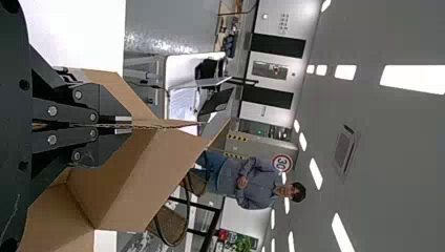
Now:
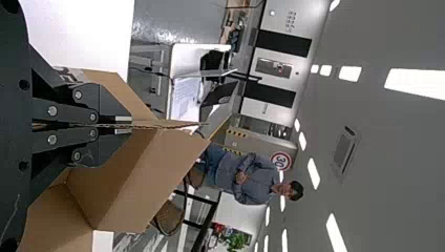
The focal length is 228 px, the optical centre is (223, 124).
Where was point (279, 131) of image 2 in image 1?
[279, 133]
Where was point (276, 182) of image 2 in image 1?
[278, 184]
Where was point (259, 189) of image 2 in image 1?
[262, 193]
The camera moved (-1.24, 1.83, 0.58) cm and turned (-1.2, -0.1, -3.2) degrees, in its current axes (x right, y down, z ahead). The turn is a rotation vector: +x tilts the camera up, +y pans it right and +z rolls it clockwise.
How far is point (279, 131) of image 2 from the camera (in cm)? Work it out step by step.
Same point in image 1: (279, 133)
Lens distortion: small
Corrected for the turn = (279, 133) rotated by (1.2, 0.1, 3.2) degrees = (279, 131)
Parallax in x = 279 − 279 = 0 px, too small to triangulate
Estimated depth ≈ 861.7 cm
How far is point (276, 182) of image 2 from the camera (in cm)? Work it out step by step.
Same point in image 1: (278, 184)
Lens distortion: small
Corrected for the turn = (278, 184) rotated by (1.2, 0.1, 3.2) degrees = (275, 182)
Parallax in x = 275 − 276 = -1 px, too small to triangulate
Estimated depth ≈ 243.7 cm
